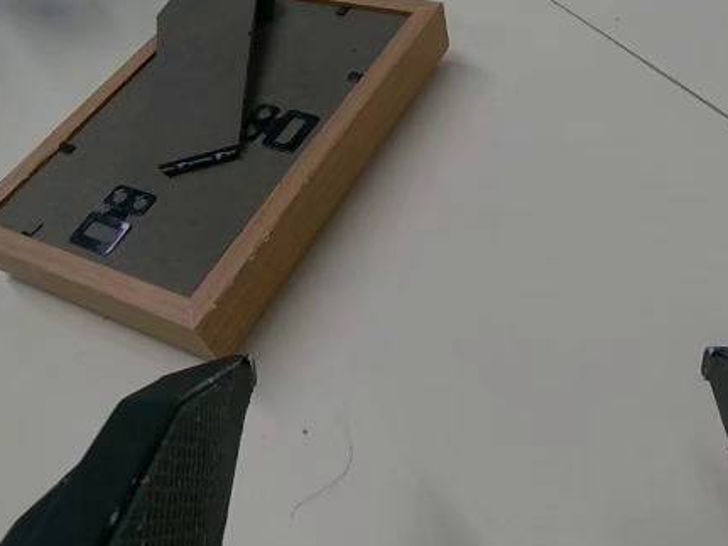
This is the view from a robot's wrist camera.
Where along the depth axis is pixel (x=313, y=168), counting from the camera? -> 21.0 cm
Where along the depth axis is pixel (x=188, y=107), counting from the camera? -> 24.3 cm
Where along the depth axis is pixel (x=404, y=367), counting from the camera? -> 18.3 cm
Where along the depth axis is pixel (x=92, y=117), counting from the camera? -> 25.9 cm
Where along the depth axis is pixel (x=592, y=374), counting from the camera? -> 16.6 cm
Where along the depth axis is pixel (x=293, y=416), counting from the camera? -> 18.2 cm
